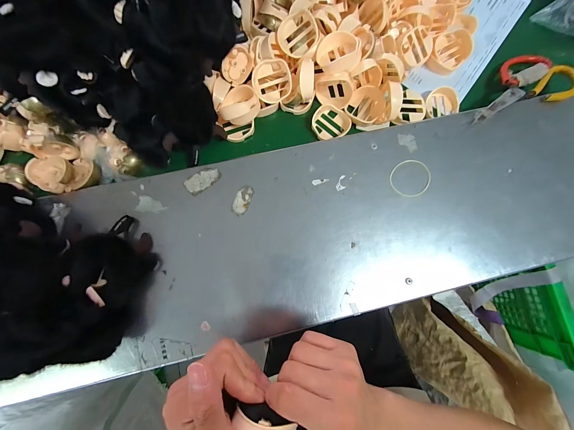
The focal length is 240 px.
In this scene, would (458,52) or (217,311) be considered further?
(458,52)

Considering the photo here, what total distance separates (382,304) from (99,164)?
0.42m

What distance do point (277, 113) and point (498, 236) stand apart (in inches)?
14.49

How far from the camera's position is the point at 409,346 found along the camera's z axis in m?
0.60

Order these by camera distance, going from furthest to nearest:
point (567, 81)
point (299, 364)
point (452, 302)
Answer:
point (452, 302) → point (567, 81) → point (299, 364)

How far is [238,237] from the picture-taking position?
32.4 cm

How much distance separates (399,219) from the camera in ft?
1.10

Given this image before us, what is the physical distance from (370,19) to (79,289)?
55.1 cm

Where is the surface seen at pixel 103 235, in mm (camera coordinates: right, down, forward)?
(-221, 25, 293)

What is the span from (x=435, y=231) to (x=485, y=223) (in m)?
0.08

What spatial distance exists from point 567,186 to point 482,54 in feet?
0.83

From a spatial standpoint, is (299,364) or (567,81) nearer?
(299,364)

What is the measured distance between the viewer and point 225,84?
34.5cm

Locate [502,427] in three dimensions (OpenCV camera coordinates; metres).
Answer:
(0.239, 0.237, 0.271)

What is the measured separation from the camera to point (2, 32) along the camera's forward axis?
0.782 ft

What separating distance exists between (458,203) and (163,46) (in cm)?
42.0

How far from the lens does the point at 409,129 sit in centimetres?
35.6

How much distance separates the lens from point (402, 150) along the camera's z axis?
0.35 meters

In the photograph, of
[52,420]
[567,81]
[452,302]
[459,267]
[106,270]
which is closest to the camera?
[106,270]

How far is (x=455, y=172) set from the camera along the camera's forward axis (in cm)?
35.5

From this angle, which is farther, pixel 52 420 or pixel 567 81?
pixel 52 420

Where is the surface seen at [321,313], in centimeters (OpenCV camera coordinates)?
(4.3, 12.4, 30.9)

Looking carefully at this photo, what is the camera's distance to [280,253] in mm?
322
